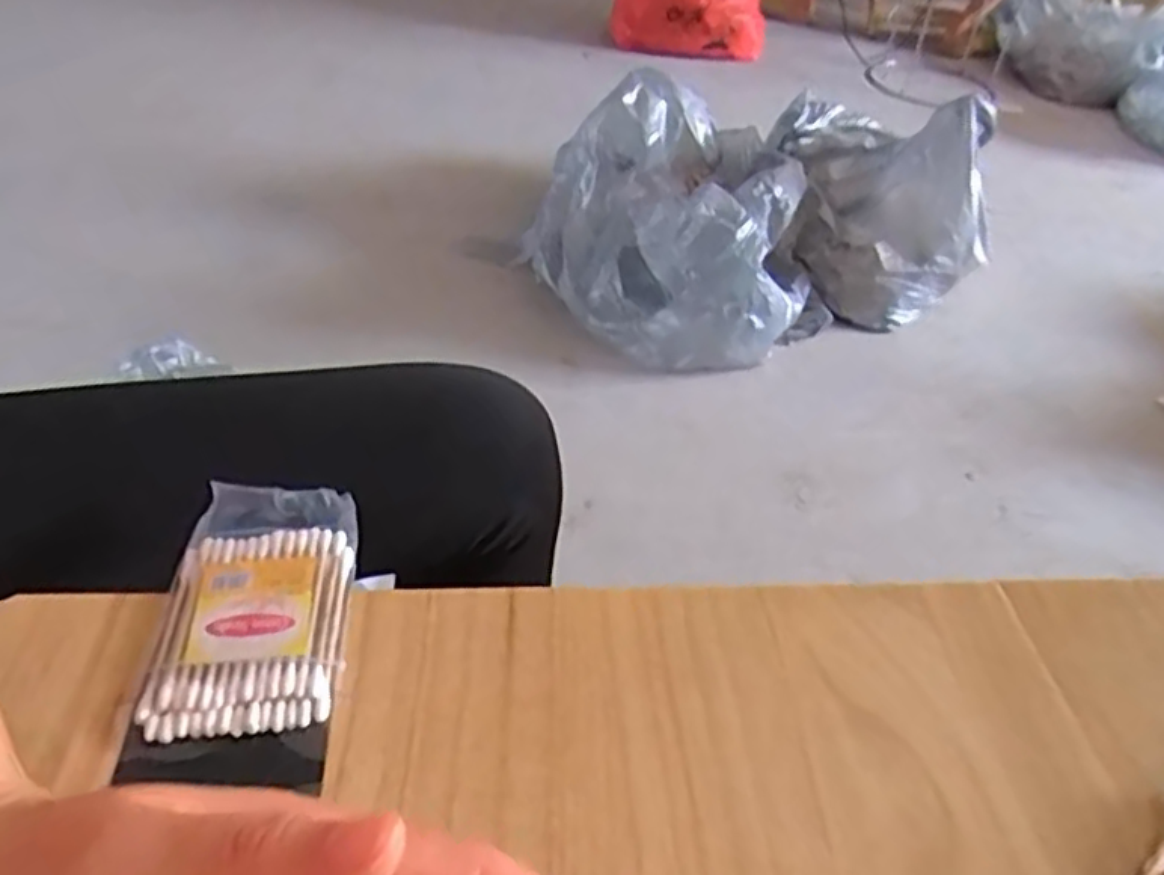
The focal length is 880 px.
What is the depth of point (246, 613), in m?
0.31
